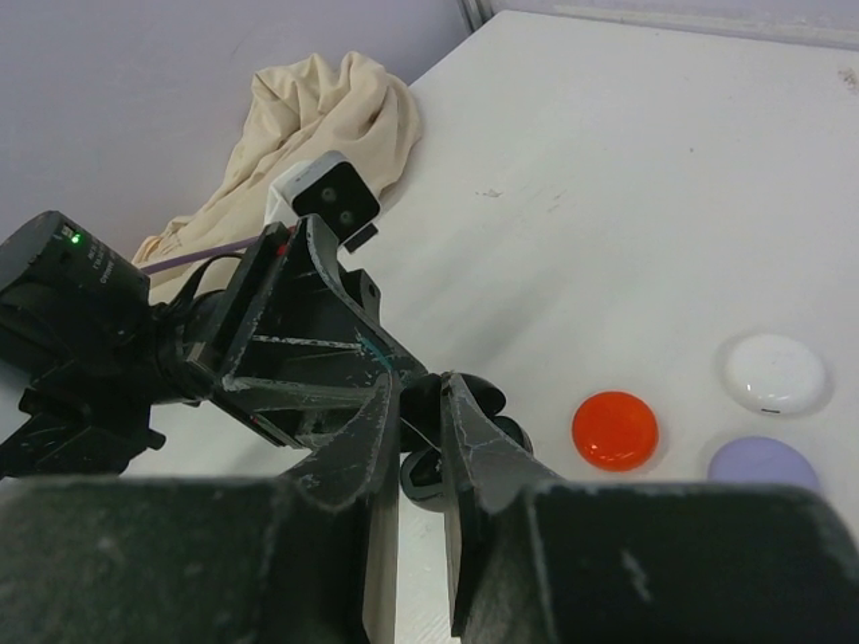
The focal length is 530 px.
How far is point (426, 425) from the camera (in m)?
0.185
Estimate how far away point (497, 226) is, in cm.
47.0
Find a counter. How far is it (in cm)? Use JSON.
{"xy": [604, 201], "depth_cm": 43.6}
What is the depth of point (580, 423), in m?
0.315
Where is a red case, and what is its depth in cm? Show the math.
Position in the image: (615, 430)
Endpoints: (584, 400), (646, 462)
Apparent size = sqrt((646 - 584)**2 + (462 - 400)**2) = 88 px
Real size ~ 4.9 cm
Distance from the camera = focal length * real size / apparent size = 530 * 4.9 / 88 = 29.5 cm
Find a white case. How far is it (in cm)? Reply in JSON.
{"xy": [772, 372], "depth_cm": 28.8}
